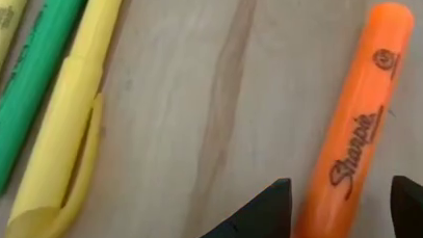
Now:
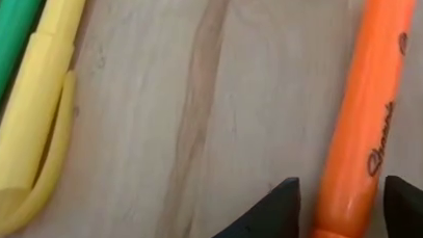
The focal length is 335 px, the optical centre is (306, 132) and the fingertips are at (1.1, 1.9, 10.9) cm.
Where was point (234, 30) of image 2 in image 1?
[255, 57]
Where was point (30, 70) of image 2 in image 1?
[63, 94]
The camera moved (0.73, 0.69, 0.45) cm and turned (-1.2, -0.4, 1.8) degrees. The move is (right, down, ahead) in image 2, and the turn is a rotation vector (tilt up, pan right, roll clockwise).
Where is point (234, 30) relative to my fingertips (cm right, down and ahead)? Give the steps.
Match in image 1: (255, 57)
Lens distortion: small
Corrected for the turn = (255, 57) rotated by (1.2, 0.4, -1.8) degrees = (255, 51)
Parallax in x = 255 - 234 = 21 px
Pixels from centre = 255 - 306 = -51 px
Depth = (focal length * move right - pixels from centre * move ahead) / parallax = (335 * 0.73 - (-51) * 0.45) / 21 = (244.55 - (-22.95)) / 21 = 267.5 / 21 = 12.7 cm
Right of the camera = (x - centre x) * depth / focal length = (234 - 306) * 12.7 / 335 = -2.7 cm
Down from the camera = (y - centre y) * depth / focal length = (30 - 132) * 12.7 / 335 = -3.9 cm
From the fingertips = (right, down, depth) - fingertips = (-2.7, -3.9, 12.7) - (1.1, 1.9, 10.9) = (-3.8, -5.8, 1.8) cm
Between the fingers? no
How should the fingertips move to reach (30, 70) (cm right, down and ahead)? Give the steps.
Match in image 1: (63, 94)
Lens distortion: small
Corrected for the turn = (63, 94) rotated by (1.2, 0.4, -1.8) degrees = (65, 95)
Parallax in x = 65 - 30 = 35 px
Pixels from centre = 65 - 306 = -241 px
Depth = (focal length * move right - pixels from centre * move ahead) / parallax = (335 * 0.73 - (-241) * 0.45) / 35 = (244.55 - (-108.45)) / 35 = 353 / 35 = 10.1 cm
Right of the camera ≈ -8.5 cm
Down from the camera ≈ -1.9 cm
From the fingertips = (right, down, depth) - fingertips = (-8.5, -1.9, 10.1) - (1.1, 1.9, 10.9) = (-9.6, -3.8, -0.8) cm
Between the fingers? no
